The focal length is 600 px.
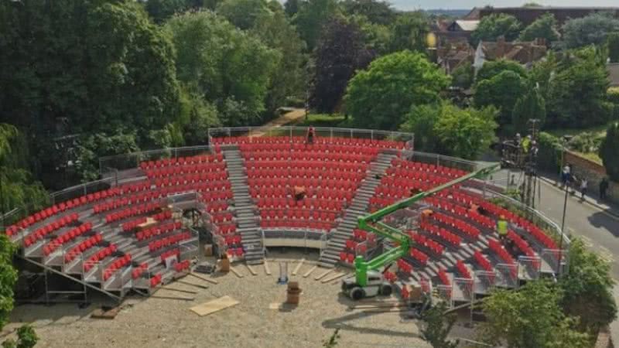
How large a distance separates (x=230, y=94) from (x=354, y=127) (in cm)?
1097

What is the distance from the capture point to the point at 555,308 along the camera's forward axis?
60.7 ft

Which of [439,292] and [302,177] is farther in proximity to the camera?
[302,177]

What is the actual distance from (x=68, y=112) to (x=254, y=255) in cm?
1174

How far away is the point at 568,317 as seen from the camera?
1975 centimetres

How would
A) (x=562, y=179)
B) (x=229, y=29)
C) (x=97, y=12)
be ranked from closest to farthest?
(x=97, y=12)
(x=562, y=179)
(x=229, y=29)

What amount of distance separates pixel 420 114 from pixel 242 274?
18251 mm

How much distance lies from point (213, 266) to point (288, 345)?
25.7 ft

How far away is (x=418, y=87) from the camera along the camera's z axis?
4572cm

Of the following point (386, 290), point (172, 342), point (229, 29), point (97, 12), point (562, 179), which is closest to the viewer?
point (172, 342)

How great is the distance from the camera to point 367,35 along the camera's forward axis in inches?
2544

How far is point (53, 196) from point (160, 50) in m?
10.2

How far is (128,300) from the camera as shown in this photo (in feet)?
81.9

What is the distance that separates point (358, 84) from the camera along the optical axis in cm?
4775

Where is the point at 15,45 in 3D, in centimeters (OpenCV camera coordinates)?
(-1379, -605, 2836)

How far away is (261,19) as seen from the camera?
63.1 metres

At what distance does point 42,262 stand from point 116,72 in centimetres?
1097

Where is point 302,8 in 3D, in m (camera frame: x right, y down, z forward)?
(-0.87, -21.93, 79.75)

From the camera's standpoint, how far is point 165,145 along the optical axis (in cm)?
3341

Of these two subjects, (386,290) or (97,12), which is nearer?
(386,290)

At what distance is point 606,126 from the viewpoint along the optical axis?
54375 millimetres

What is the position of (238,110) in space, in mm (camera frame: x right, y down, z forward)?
(-5640, -5086, 48094)

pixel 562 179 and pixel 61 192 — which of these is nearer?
pixel 61 192
